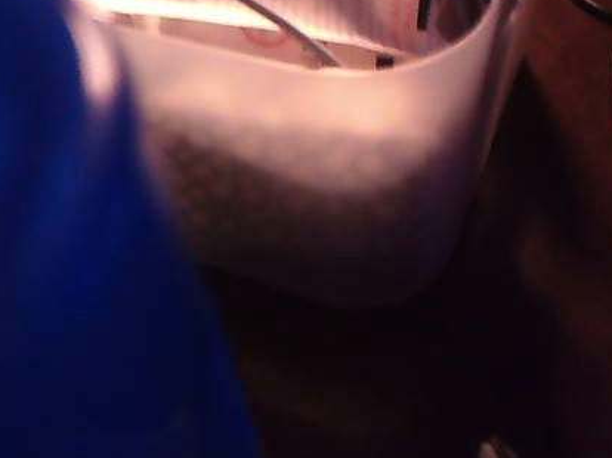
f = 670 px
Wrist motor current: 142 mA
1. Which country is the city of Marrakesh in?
Marrakesh is in Morocco.
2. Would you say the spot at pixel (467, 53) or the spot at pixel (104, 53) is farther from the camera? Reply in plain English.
The spot at pixel (104, 53) is further away.
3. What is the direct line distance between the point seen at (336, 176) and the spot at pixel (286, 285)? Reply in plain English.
Somewhere around 5.1 centimetres.
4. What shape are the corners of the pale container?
Rounded
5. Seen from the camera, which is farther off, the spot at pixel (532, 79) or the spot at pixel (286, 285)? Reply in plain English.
I'd go with the spot at pixel (532, 79).
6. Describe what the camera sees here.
A pale, translucent container with rounded corners sits in the middle of a dim, blurry view, with something dark showing through its lower part. A large blue shape fills the left side, and a thin cord or rod crosses the bright area at the top. The lower right is mostly dark.
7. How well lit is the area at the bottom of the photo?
It is very dark
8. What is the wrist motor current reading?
142 mA
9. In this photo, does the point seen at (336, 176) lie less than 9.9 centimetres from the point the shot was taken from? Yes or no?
no
